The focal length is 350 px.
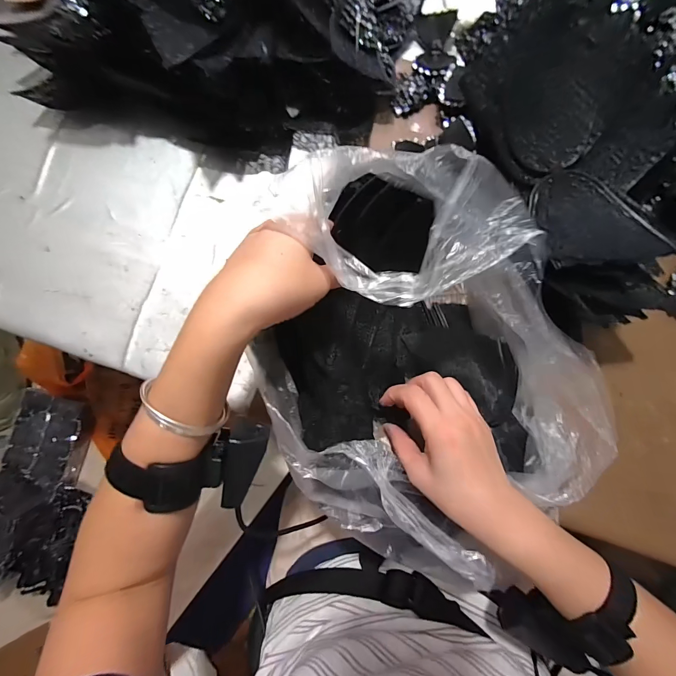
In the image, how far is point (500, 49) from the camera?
0.29 meters

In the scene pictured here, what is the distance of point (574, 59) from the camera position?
0.949 ft

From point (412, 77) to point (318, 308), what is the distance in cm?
32.7

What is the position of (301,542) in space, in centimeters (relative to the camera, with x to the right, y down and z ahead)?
(-4.8, 26.7, 45.3)

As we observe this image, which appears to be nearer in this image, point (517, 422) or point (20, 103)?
point (517, 422)

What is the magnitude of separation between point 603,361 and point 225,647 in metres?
0.65

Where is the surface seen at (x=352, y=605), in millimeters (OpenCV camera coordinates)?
(15, 272, 353)

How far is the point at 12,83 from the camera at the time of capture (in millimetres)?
416

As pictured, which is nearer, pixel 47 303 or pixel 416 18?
pixel 47 303

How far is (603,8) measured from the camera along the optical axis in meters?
0.28

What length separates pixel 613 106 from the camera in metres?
0.30

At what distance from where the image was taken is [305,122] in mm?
412

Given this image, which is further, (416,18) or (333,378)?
(416,18)

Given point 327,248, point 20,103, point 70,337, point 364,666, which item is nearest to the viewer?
point 327,248

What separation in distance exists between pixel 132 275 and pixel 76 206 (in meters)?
0.11

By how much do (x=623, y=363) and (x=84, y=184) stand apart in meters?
0.63

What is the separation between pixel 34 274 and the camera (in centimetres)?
38.0

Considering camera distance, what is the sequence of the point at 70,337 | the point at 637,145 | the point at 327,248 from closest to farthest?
the point at 327,248 < the point at 637,145 < the point at 70,337

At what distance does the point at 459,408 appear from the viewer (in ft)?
0.98

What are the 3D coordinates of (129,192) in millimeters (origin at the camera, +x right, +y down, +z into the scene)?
(-239, -166, 398)

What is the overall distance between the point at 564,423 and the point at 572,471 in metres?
0.04

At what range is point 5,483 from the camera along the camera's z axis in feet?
3.15

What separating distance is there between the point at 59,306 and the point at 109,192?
14.1 centimetres
